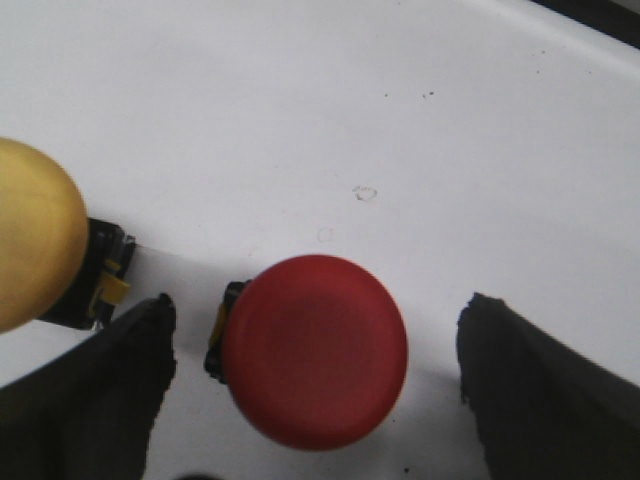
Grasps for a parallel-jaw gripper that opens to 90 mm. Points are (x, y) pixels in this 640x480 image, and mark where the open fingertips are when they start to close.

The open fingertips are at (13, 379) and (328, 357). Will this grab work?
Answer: No

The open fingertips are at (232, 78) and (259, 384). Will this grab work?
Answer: No

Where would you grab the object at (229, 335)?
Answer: [[280, 477], [312, 230]]

